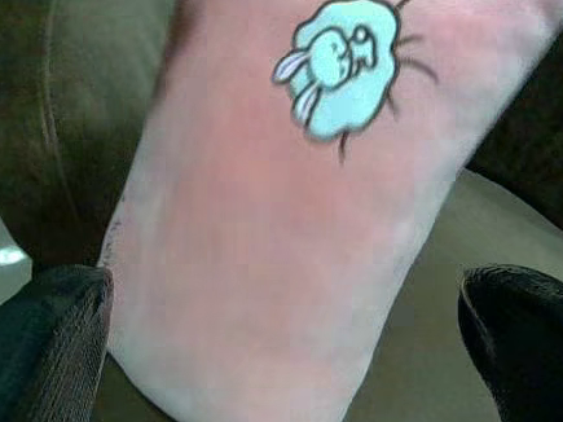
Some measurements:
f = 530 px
<question>Determine whether the surface at (x=83, y=399) is located at a distance greater than 20 cm from the camera. Reply YES or NO.</question>
<answer>NO.</answer>
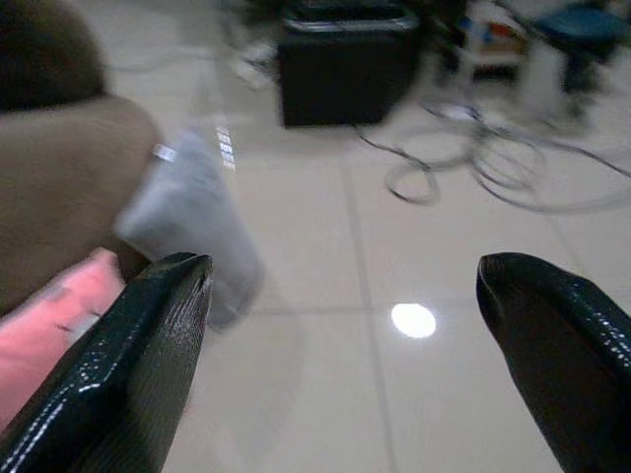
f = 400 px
<question>Determine whether the surface at (x=387, y=183) is located at a distance greater than 250 cm from the camera. Reply YES or NO.</question>
<answer>NO.</answer>
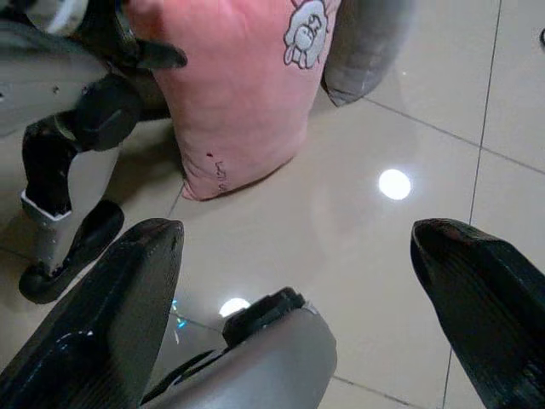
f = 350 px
<question>Determine whether the surface at (x=28, y=291) is located at a distance greater than 30 cm from the camera. Reply YES or NO.</question>
<answer>YES.</answer>
